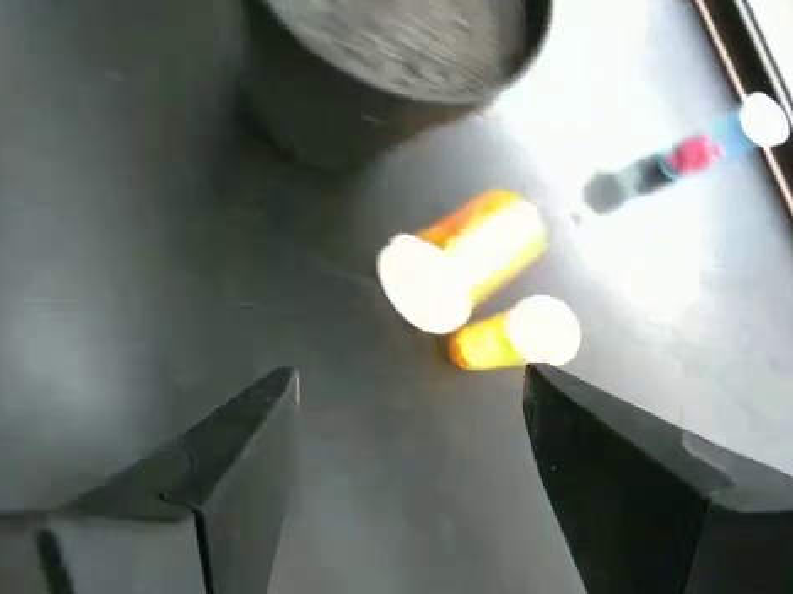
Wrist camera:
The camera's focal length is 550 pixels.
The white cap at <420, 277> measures 5.1 cm across.
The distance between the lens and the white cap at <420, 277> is 26.1 cm.
